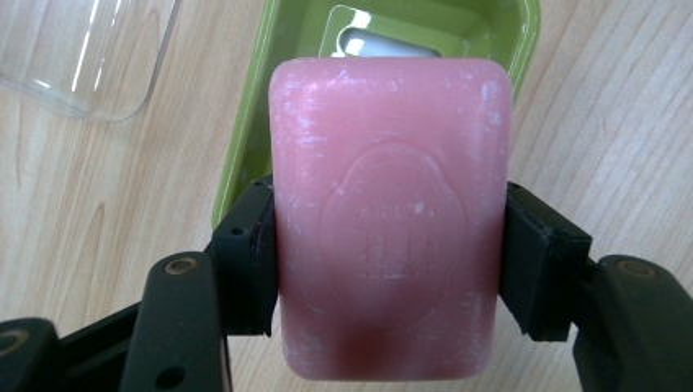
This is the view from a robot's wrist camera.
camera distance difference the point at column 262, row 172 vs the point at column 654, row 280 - 0.08 metres
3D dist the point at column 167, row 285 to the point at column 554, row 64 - 0.16 metres
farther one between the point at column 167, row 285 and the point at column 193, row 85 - the point at column 193, row 85
